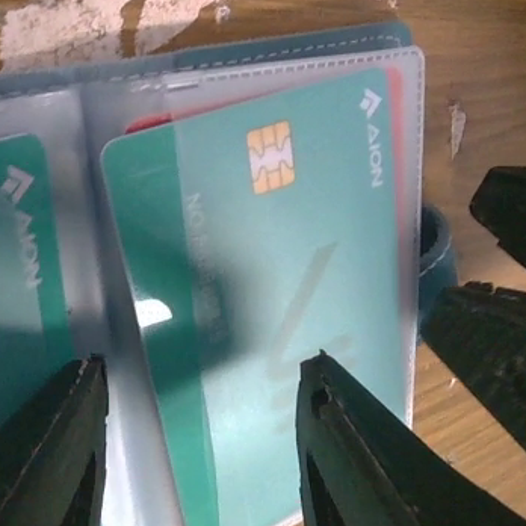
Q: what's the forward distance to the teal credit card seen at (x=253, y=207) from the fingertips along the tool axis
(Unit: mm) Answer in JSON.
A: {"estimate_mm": 16}
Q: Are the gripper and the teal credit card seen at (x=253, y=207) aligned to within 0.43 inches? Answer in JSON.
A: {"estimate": false}
